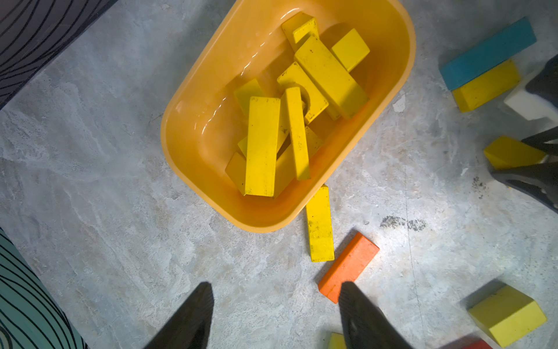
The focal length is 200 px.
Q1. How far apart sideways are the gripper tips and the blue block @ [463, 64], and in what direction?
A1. Right 21.2 centimetres.

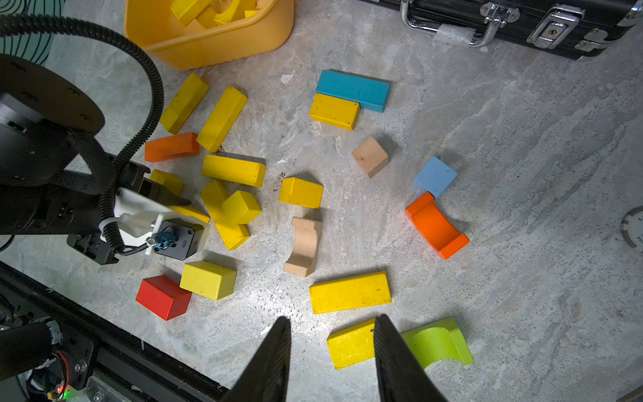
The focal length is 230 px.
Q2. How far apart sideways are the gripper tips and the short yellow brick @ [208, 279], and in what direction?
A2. Left 14.6 centimetres.

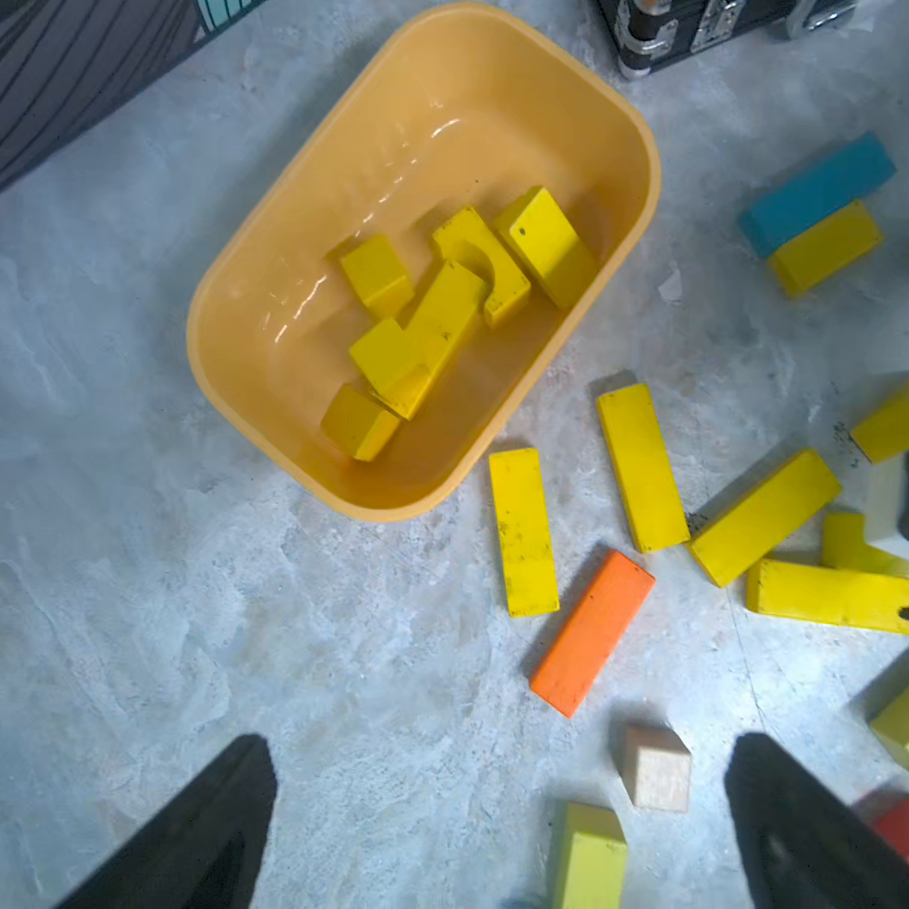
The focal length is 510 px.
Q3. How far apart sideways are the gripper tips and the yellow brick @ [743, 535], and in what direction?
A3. Right 14.0 centimetres.

